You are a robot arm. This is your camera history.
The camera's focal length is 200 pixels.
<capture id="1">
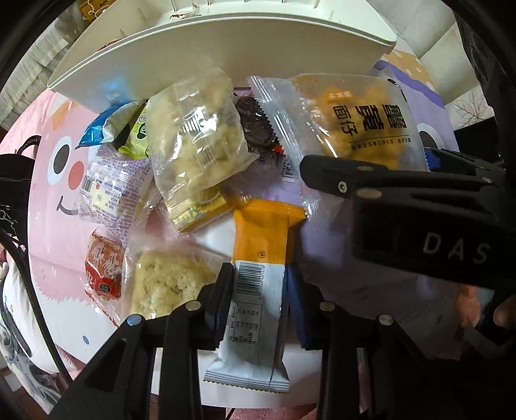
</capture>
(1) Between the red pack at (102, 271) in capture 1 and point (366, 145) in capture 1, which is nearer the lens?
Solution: point (366, 145) in capture 1
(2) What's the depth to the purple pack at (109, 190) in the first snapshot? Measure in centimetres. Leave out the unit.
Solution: 11.2
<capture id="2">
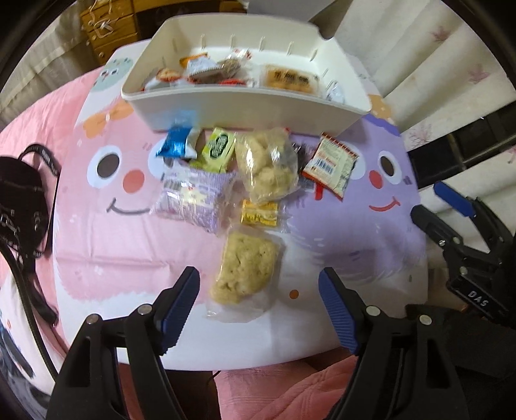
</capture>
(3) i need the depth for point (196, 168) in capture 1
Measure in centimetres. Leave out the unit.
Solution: 10.8
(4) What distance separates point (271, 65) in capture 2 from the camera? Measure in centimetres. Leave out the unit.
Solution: 25.1
